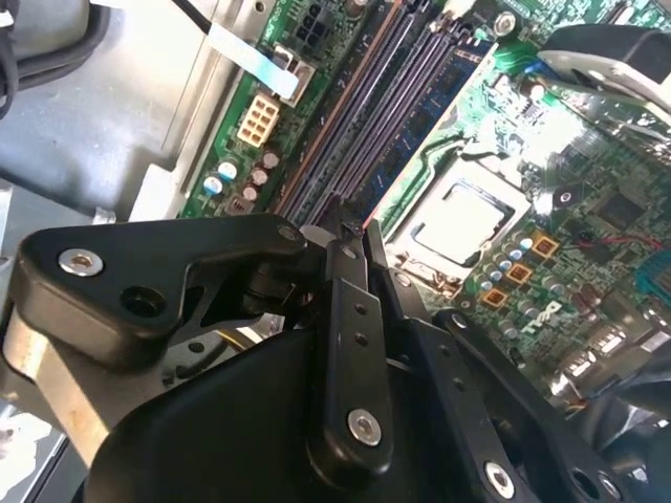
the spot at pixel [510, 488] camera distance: 2.5 inches.
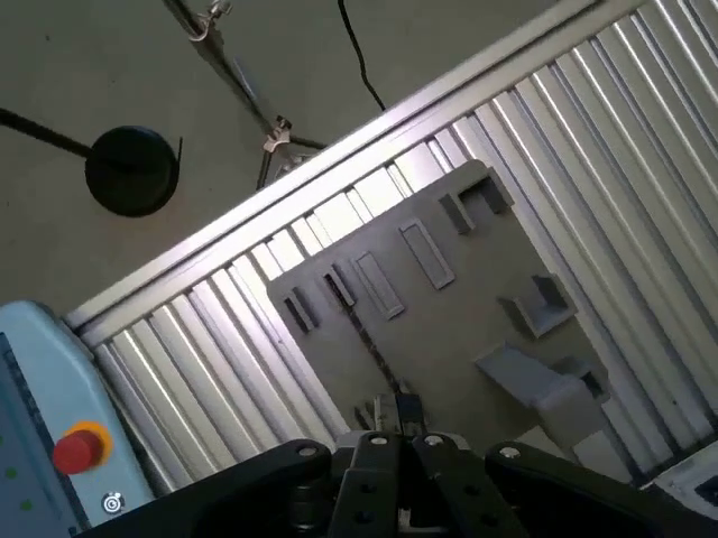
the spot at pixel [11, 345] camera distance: 13.2 inches.
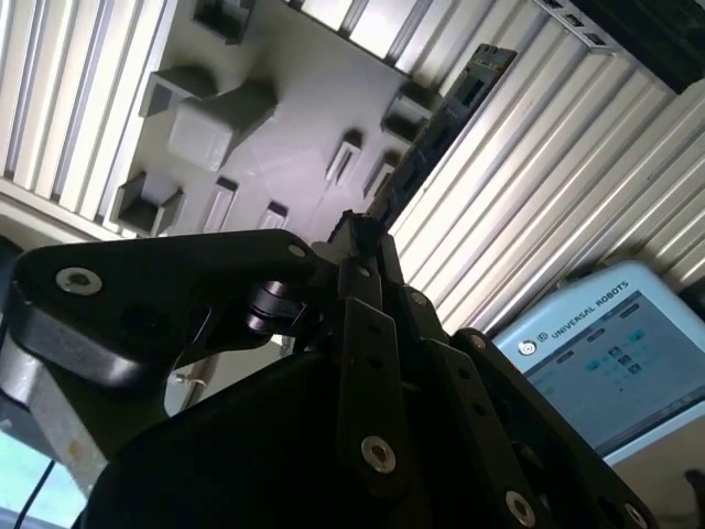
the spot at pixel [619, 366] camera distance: 16.5 inches.
